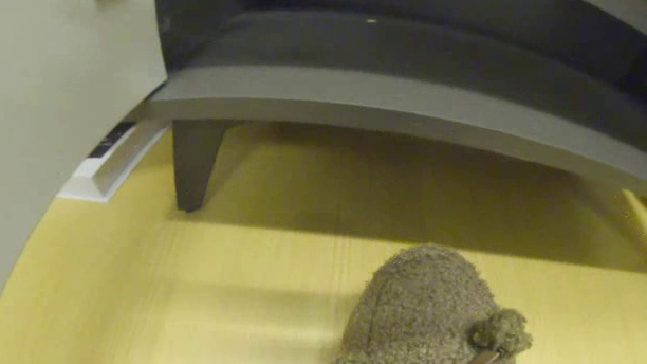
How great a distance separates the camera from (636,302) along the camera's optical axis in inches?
7.95

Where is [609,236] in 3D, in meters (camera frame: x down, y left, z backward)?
(0.044, -0.304, -0.263)

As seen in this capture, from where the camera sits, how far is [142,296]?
207 millimetres

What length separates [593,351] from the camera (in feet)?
0.577

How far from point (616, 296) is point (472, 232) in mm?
170

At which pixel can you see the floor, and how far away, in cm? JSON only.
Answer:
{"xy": [150, 350], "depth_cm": 17.7}

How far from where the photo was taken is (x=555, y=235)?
263mm

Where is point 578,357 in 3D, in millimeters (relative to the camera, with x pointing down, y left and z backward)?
(143, -203, -175)

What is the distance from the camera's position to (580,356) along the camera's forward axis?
0.573 ft

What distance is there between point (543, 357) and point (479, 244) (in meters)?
0.117

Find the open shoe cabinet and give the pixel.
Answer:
(436,86)

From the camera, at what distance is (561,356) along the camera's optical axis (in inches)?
6.96

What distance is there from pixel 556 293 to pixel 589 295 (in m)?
0.041

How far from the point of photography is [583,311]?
204 mm

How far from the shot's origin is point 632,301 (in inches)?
8.03
